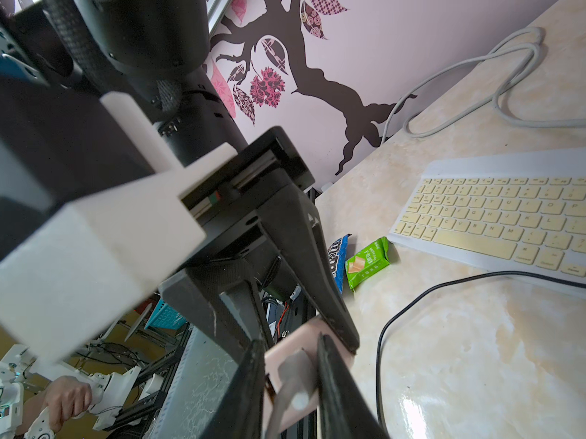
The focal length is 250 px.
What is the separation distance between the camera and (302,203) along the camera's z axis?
0.11m

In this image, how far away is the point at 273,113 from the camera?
2.023ft

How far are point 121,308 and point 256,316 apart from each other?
0.370 ft

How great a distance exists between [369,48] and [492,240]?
44.4 centimetres

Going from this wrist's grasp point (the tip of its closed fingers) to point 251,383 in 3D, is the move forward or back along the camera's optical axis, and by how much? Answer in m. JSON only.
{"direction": "back", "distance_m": 0.024}

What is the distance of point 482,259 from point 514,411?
128mm

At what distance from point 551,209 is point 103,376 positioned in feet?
3.69

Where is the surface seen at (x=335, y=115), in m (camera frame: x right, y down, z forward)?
(0.104, -0.242, 0.607)

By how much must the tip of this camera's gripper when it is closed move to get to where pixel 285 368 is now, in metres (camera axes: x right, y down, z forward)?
(-0.002, 0.010, 0.007)

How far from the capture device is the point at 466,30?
489mm

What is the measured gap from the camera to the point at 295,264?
0.365ft

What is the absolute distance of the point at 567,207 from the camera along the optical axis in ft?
0.80

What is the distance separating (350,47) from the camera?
1.713 feet

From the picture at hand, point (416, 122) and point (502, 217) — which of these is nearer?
point (502, 217)

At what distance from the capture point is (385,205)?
1.476ft

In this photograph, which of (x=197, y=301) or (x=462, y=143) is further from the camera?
(x=462, y=143)

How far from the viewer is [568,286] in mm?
212

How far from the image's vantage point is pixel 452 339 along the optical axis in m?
0.25

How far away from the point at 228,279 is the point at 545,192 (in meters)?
0.33

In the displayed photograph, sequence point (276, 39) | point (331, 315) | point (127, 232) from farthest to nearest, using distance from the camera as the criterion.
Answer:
1. point (276, 39)
2. point (331, 315)
3. point (127, 232)

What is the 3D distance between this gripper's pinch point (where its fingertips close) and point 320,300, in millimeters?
24

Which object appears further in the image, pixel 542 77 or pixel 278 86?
pixel 278 86

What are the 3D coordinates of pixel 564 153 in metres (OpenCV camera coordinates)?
(0.297, -0.067, 0.273)

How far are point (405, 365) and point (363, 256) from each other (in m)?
0.15

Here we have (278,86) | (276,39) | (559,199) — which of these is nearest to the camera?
(559,199)

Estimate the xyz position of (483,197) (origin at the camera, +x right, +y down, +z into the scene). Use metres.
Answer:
(0.238, -0.026, 0.311)

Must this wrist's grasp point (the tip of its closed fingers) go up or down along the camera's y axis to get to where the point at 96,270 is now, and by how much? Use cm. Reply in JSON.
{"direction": "up", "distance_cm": 3.9}
